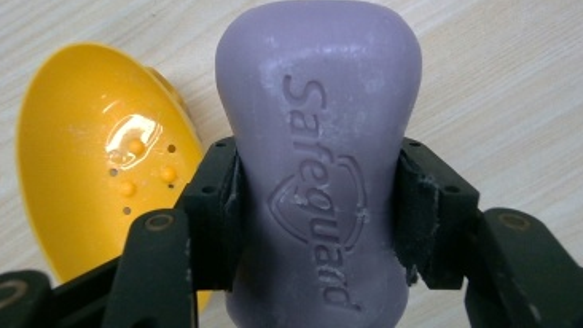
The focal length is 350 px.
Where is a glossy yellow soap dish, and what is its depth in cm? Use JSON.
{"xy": [109, 150], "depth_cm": 17.1}
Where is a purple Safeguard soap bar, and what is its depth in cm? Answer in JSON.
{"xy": [317, 58], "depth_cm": 6.9}
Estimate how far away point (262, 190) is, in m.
0.080
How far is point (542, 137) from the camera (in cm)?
20.5
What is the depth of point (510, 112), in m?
0.205
